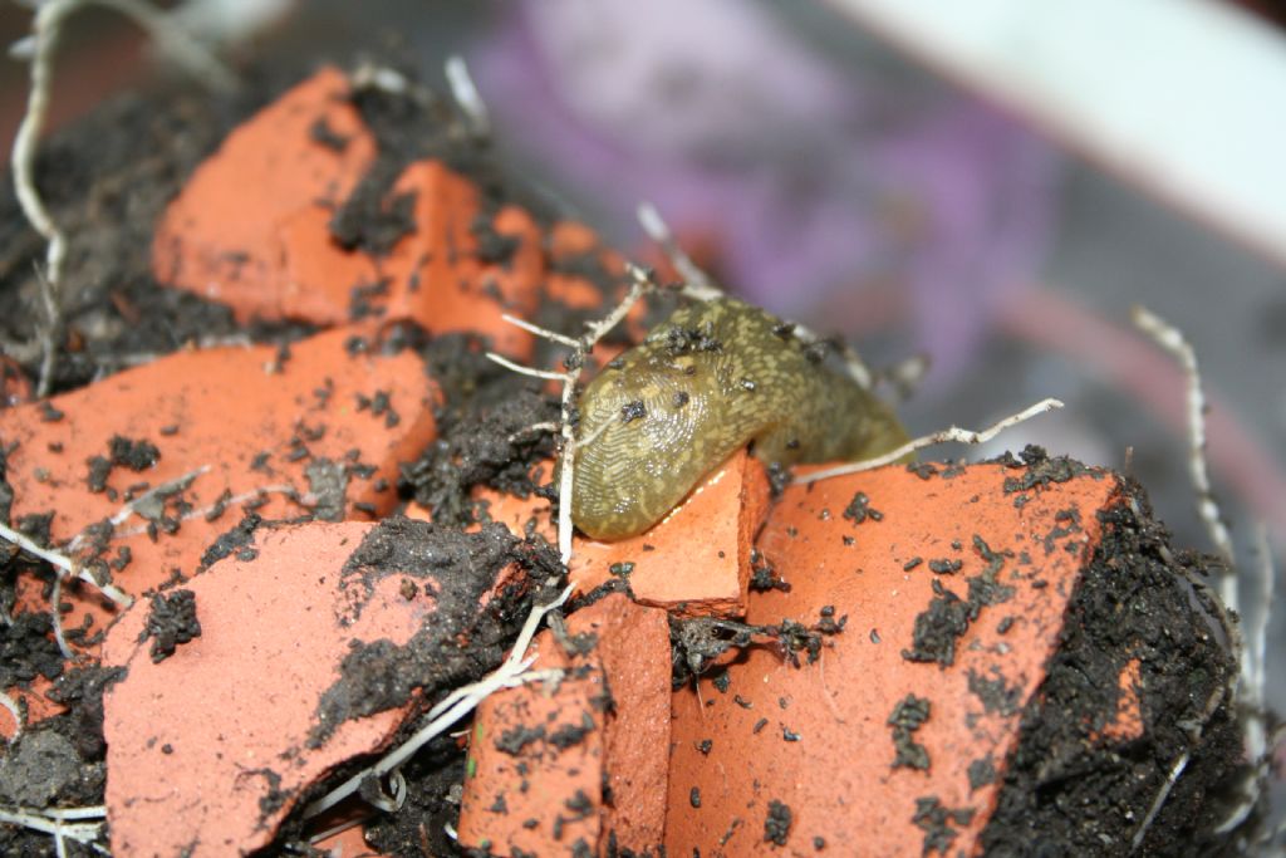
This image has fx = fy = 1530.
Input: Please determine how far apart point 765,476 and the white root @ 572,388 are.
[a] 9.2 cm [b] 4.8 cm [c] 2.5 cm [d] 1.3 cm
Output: [c]
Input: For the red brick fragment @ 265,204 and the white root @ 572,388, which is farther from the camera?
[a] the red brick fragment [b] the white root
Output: [a]
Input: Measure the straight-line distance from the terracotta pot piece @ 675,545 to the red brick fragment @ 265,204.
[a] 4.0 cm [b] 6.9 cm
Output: [b]
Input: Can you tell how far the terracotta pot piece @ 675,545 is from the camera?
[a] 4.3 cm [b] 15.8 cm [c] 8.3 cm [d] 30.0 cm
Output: [b]
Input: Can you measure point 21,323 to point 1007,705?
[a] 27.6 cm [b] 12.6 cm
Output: [b]
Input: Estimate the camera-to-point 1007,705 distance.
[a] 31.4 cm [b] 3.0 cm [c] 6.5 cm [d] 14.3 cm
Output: [d]
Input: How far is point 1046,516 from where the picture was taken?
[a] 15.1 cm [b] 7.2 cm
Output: [a]
